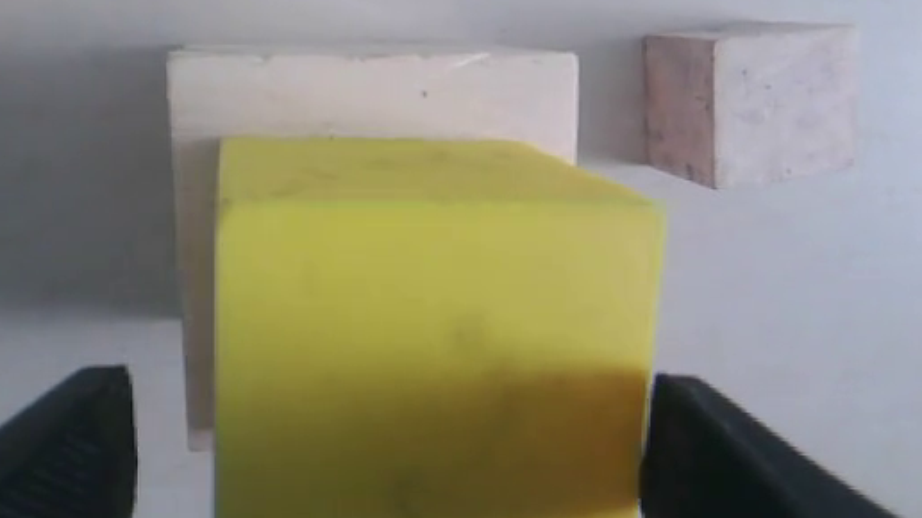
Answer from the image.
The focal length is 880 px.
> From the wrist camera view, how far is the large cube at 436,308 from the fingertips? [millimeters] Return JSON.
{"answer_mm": 20}
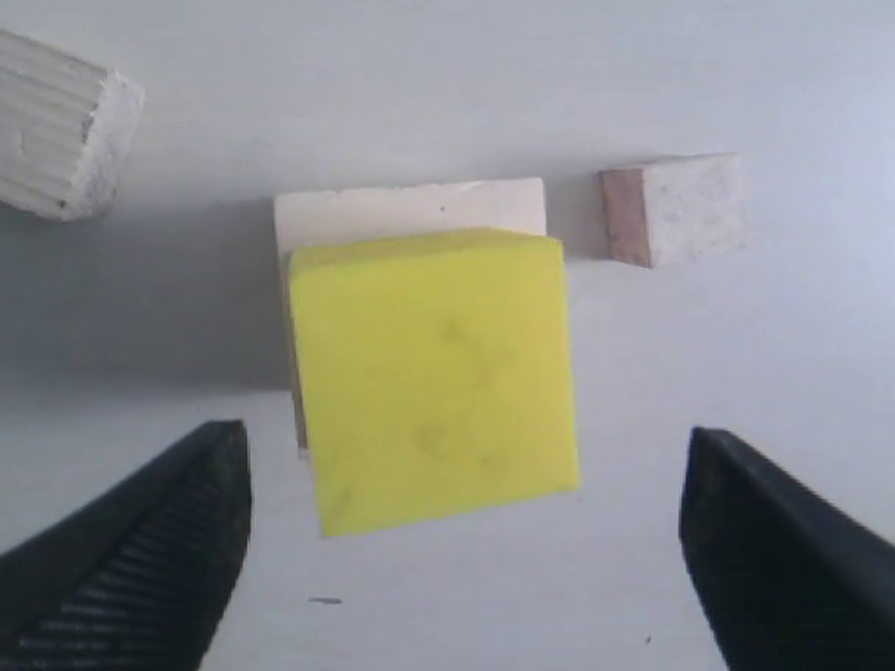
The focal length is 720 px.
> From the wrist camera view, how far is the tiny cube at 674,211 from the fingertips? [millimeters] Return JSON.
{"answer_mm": 181}
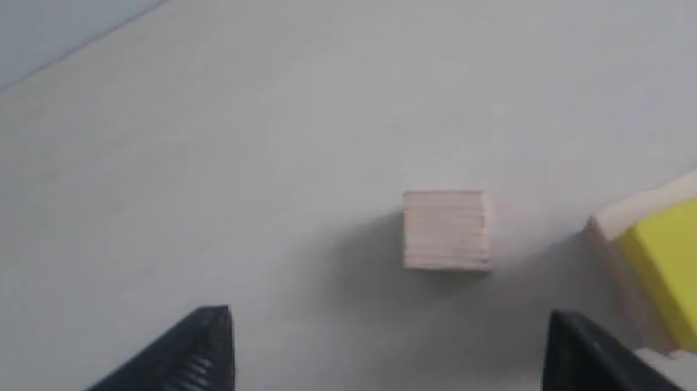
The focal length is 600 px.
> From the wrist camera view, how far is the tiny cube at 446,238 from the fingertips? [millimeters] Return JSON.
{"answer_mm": 241}
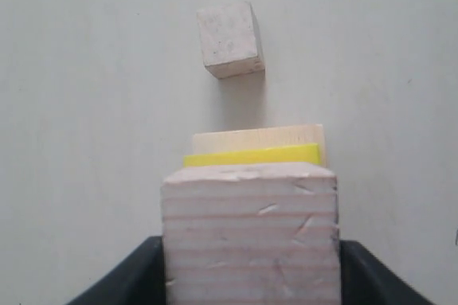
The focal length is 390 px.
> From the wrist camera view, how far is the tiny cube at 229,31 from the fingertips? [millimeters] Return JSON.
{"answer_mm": 197}
